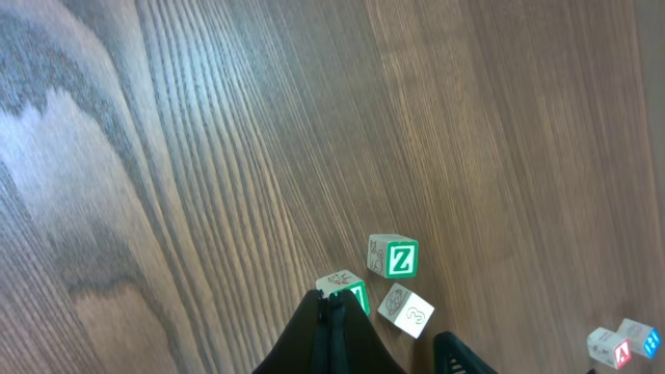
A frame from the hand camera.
Tell me how far into the scene the green-faced cube at (393, 248) sits, measured from the camera. Report lengths in centimetres. Answer: approximately 27 centimetres
Tell me how far into the scene the pale whitish block at (407, 311) sits, measured from the camera. Report lengths in centimetres. Answer: approximately 28 centimetres
What left-right shift would put the TCP in line with the green-faced cube at (393, 248), in centimetres? Answer: 5 centimetres right
For alignment with the pale whitish block at (407, 311), is a left correction of the hand required? Answer: no
The pale whitish block at (407, 311): how far above or below the gripper axis, as the wrist camera sees it, in centimetres? Answer: 14 centimetres down
